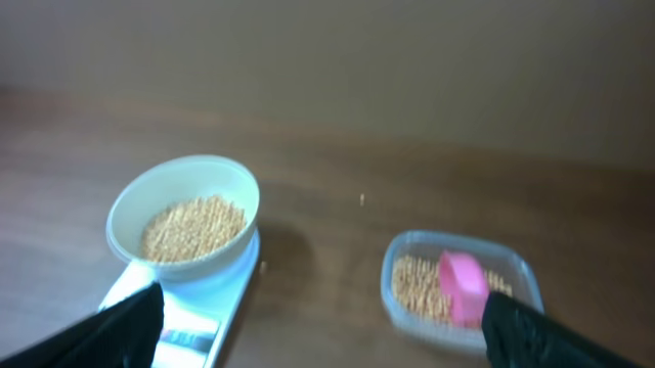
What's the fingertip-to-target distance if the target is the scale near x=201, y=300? Around 33.5 cm.
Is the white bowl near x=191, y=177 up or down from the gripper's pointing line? Down.
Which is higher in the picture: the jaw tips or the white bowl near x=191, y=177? The white bowl near x=191, y=177.
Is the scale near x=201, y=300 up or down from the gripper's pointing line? Down.
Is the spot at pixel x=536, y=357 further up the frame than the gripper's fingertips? No.
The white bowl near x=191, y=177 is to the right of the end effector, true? No.
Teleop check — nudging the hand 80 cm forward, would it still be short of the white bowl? No.
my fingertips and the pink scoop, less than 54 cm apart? Yes.
